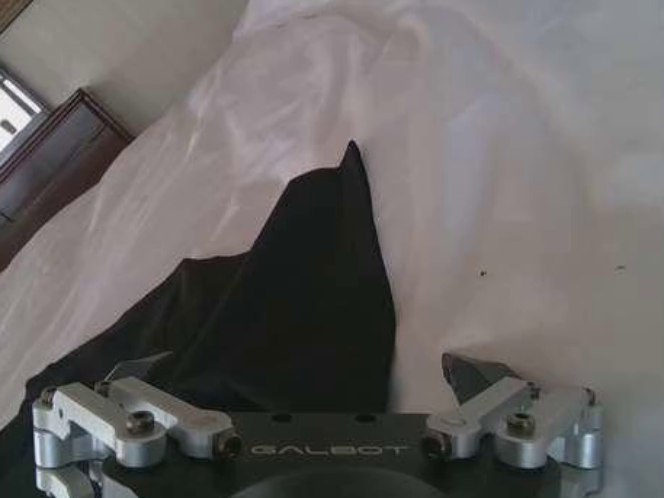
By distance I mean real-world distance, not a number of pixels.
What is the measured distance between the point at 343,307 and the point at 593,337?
0.394 feet

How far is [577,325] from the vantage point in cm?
18.9

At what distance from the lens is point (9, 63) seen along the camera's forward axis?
9.920ft

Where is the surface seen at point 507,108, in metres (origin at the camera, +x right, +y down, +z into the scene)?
(0.086, -0.070, 0.286)

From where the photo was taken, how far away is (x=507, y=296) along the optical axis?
21.6cm

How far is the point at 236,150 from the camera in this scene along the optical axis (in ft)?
2.028

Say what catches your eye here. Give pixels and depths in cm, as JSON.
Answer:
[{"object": "sleeve", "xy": [311, 280], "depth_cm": 30.7}]

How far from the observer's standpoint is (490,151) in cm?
27.4

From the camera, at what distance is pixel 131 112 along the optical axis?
3319 mm

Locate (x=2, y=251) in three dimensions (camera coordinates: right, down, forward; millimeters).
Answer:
(-1730, 17, 2843)

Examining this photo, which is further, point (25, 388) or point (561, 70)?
point (25, 388)

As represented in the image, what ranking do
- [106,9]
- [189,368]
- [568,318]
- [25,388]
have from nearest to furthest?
[568,318] → [189,368] → [25,388] → [106,9]

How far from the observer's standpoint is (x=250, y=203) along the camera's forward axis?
474mm

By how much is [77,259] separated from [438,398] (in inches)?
27.93

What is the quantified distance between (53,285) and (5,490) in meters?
0.465

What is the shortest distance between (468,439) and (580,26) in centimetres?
24.6

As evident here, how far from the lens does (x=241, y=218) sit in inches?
18.22

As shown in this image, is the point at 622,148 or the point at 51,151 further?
the point at 51,151
